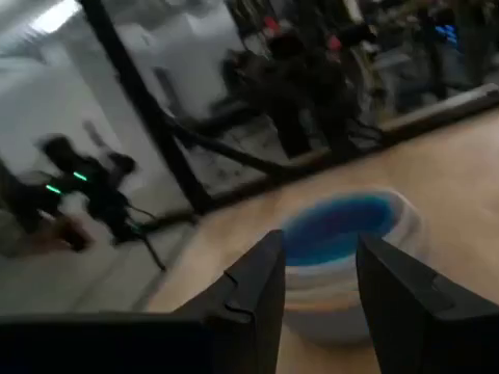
Input: Is the gripper more to the left than the small teal plastic bowl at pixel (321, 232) is?
Output: yes
Input: Along the approach vector, what's the offset from the TCP to the small teal plastic bowl?
Output: approximately 25.4 centimeters
